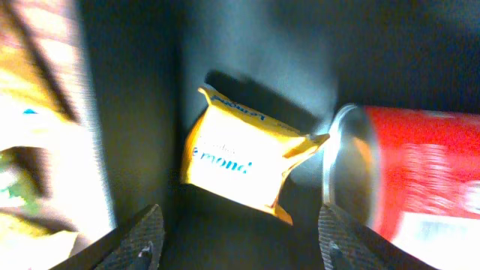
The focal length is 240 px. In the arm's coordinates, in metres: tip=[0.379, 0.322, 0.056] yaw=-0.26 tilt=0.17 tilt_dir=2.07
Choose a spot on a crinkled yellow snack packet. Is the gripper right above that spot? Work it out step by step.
Crinkled yellow snack packet: at (245, 149)
Spot straight below the gripper: (245, 182)
Gap right in the image ≈ -0.001 m
Gap up in the image ≈ 0.017 m
Image right, in the arm's axes = (cos(yaw), sin(yaw)) = (cos(-0.26), sin(-0.26)) = (0.966, -0.257)
Image up, in the arm's axes = (-sin(yaw), cos(yaw)) = (0.257, 0.966)
Move = gap right × image right + gap up × image up = -0.001 × (0.966, -0.257) + 0.017 × (0.257, 0.966) = (0.003, 0.017) m
Target = tip + move = (0.379, 0.322) + (0.003, 0.017) = (0.382, 0.339) m
Distance to move = √(0.003² + 0.017²) = 0.017 m
Lined up (within 0.02 m)? 0.017 < 0.02, so yes
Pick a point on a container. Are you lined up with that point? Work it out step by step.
Container: at (402, 153)
Spot straight below the gripper: (245, 182)
Gap right in the image ≈ 0.057 m
Gap up in the image ≈ 0.031 m
Image right, in the arm's axes = (cos(yaw), sin(yaw)) = (cos(-0.26), sin(-0.26)) = (0.966, -0.257)
Image up, in the arm's axes = (-sin(yaw), cos(yaw)) = (0.257, 0.966)
Move = gap right × image right + gap up × image up = 0.057 × (0.966, -0.257) + 0.031 × (0.257, 0.966) = (0.063, 0.015) m
Target = tip + move = (0.379, 0.322) + (0.063, 0.015) = (0.442, 0.337) m
Distance to move = √(0.063² + 0.015²) = 0.065 m
Lined up (within 0.02 m)? 0.065 ≥ 0.02, so no
